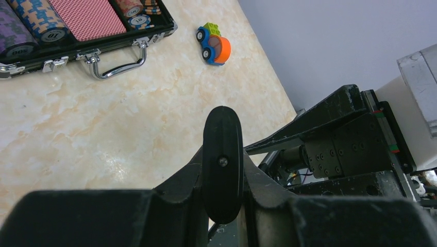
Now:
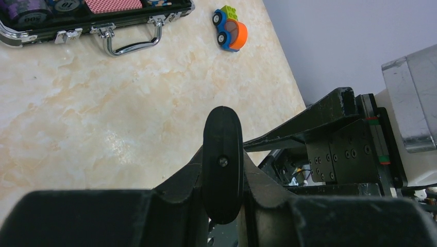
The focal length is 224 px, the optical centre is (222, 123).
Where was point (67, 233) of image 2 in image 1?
on the gripper
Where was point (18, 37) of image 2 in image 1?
[6, 70]
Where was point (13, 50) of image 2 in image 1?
[2, 82]
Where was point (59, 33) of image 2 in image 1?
[45, 62]
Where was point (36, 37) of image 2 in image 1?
[24, 68]
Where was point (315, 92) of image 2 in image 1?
[303, 98]
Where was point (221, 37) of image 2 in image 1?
[205, 52]
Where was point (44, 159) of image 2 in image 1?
[35, 184]
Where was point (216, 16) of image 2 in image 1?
[199, 33]
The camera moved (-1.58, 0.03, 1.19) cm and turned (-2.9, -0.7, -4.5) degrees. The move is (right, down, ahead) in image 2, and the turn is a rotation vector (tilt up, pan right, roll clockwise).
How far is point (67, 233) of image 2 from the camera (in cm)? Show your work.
In image 1: it moves with the camera, so can't triangulate
Depth by eye ≈ 3.1 cm
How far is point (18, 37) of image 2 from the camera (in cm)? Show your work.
In image 1: (6, 70)
Lens distortion: small
Without the rotation = (6, 70) rotated by (2.9, 0.7, 4.5) degrees = (13, 42)
Shift in x = 13 - 18 = -5 px, too small to triangulate
Depth by eye ≈ 22.0 cm
